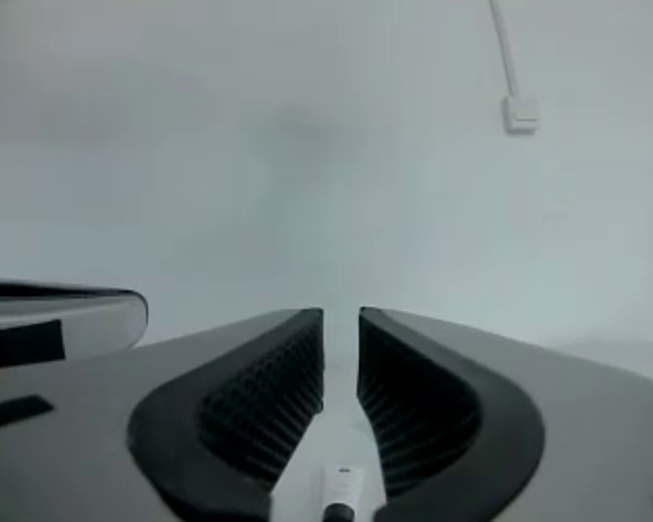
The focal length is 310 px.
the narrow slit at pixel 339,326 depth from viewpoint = 76.0cm
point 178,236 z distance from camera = 77.1cm
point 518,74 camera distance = 65.2cm
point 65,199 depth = 79.5cm
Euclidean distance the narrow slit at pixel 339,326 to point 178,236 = 44.9cm
